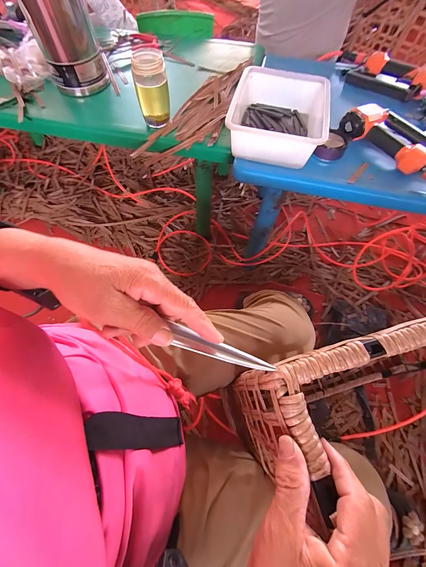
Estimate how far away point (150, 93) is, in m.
0.56
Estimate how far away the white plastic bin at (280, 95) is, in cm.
59.5
